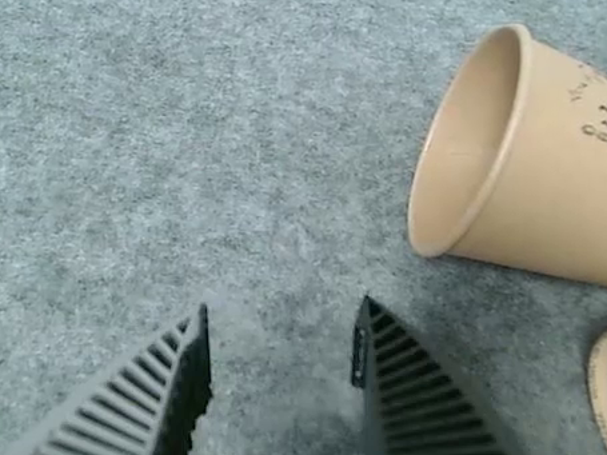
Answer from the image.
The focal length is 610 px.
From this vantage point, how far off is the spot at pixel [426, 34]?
23.8 centimetres

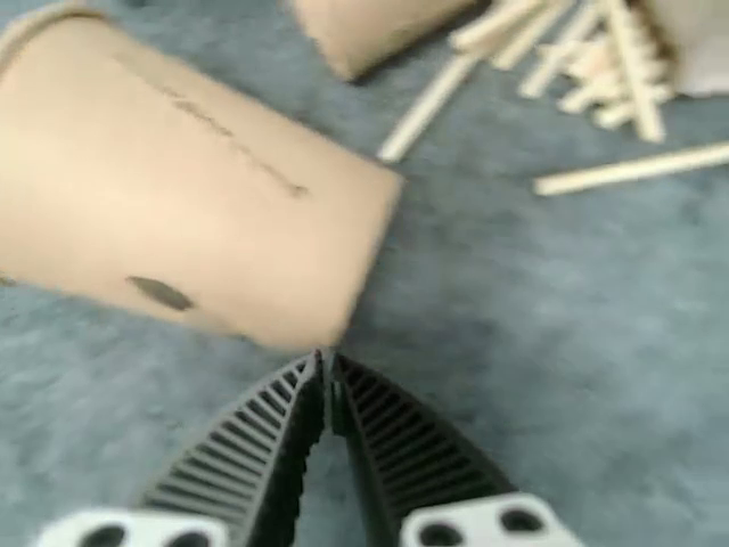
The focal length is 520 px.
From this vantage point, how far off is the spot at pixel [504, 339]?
13.4 centimetres

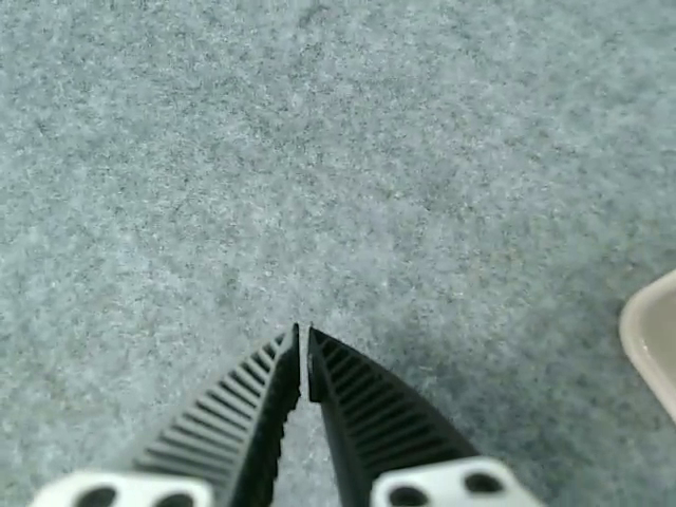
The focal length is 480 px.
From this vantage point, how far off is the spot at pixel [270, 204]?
17.4 centimetres

